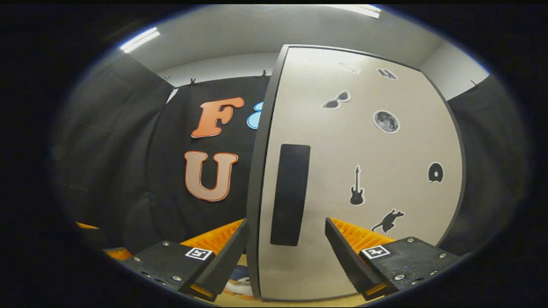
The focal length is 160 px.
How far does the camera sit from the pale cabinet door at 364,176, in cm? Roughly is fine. 19 centimeters
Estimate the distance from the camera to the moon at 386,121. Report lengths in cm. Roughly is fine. 20 centimeters
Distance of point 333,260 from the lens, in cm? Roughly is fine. 16 centimeters
